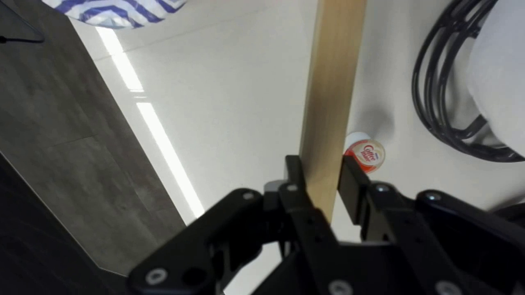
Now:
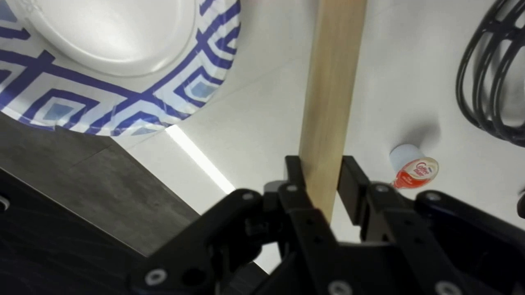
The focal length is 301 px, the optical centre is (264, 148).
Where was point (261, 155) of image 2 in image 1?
[221, 105]
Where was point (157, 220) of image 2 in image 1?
[119, 225]
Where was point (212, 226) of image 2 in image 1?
on the gripper
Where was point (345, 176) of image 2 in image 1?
on the gripper
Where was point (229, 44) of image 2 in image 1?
out of view
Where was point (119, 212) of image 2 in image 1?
[83, 207]
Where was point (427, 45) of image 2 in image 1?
[389, 29]
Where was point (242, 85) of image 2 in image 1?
[216, 22]
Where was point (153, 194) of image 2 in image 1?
[123, 195]
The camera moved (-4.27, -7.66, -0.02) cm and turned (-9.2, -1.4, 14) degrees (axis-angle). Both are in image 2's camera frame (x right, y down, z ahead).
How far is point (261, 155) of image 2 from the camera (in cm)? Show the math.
Same point in image 1: (221, 105)
Lens distortion: small
Without the rotation = (221, 105) rotated by (9.2, 1.4, -14) degrees = (212, 66)
Disparity in y = 66 - 155 = -89 px
Pixels from centre = 66 - 148 = -82 px
Depth = (focal length · move down - pixels from centre · move ahead) / disparity = (301 · (-7.66) - (-82) · (-0.02)) / (-89) = (-2305.66 - 1.64) / (-89) = -2307.3 / (-89) = 25.9 cm
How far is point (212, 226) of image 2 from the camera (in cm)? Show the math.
Same point in image 1: it moves with the camera, so can't triangulate
Depth ≈ 10.1 cm
